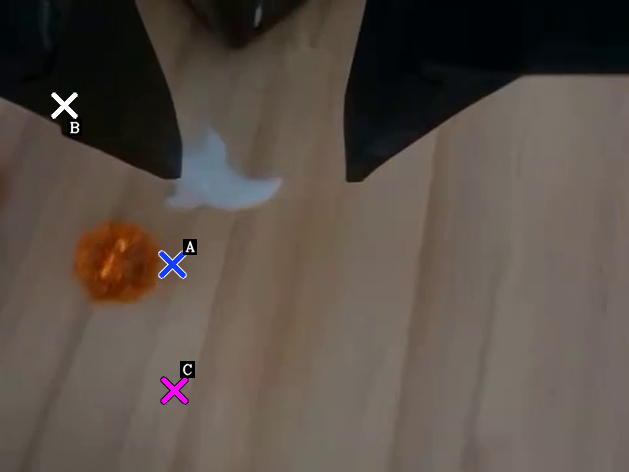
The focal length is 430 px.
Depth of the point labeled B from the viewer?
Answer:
6.5 centimetres
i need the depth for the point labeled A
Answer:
12.3 centimetres
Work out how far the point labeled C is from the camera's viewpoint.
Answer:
11.5 centimetres
